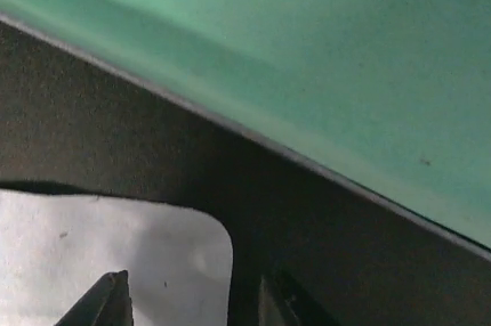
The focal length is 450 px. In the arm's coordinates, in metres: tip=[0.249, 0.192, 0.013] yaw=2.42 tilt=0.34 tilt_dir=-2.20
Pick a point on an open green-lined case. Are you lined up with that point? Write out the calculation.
Open green-lined case: pixel (302, 13)
Spot straight below the gripper: (196, 284)
Gap right in the picture ≈ 0.021 m
Gap up in the picture ≈ 0.060 m
Picture right, in the arm's axes = (cos(yaw), sin(yaw)) = (cos(2.42), sin(2.42)) = (-0.751, 0.661)
Picture up, in the arm's axes = (-sin(yaw), cos(yaw)) = (-0.661, -0.751)
Move = gap right × picture right + gap up × picture up = 0.021 × (-0.751, 0.661) + 0.060 × (-0.661, -0.751) = (-0.055, -0.031) m
New position = tip + move = (0.249, 0.192) + (-0.055, -0.031) = (0.194, 0.161) m
Distance to move = √((-0.055)² + (-0.031)²) = 0.063 m
Lined up (within 0.02 m)? 0.063 ≥ 0.02, so no
